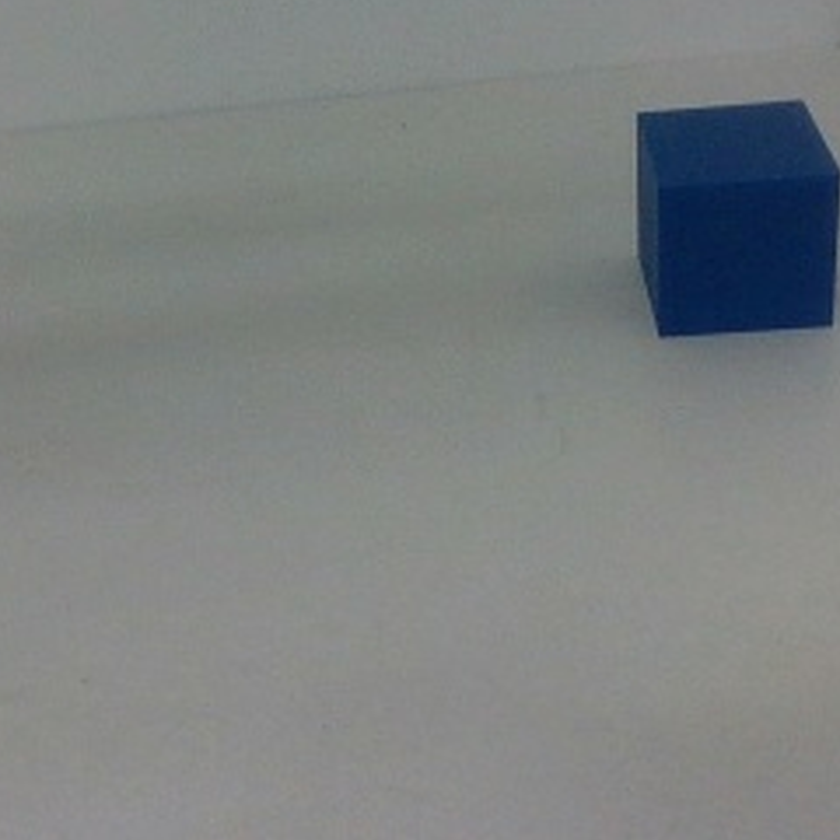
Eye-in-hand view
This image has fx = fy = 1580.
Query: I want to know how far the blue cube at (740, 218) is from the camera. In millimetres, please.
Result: 443 millimetres
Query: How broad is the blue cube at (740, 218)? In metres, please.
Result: 0.054 metres
